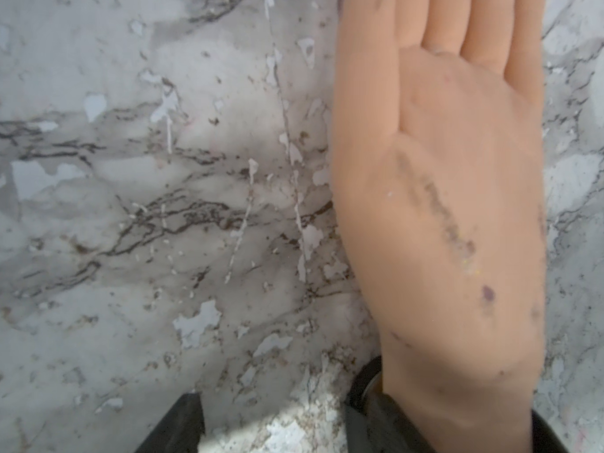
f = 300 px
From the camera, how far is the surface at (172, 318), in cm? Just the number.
9.3
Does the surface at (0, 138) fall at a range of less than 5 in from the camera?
Yes.
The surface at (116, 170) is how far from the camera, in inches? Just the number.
3.4
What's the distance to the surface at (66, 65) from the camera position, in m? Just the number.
0.080
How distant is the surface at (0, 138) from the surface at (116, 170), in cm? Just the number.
2.8
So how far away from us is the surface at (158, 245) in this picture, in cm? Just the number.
9.1
